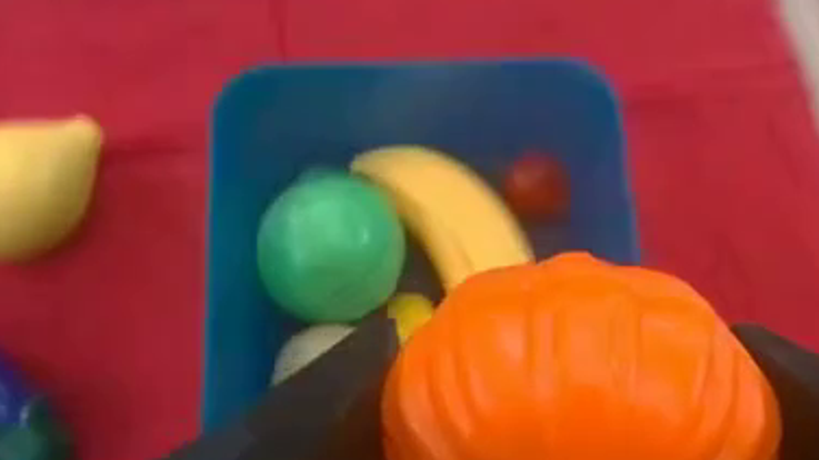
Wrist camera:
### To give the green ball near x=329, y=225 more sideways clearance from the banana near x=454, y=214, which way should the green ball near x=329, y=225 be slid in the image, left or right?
left

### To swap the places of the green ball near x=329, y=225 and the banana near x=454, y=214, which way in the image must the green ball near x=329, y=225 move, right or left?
right

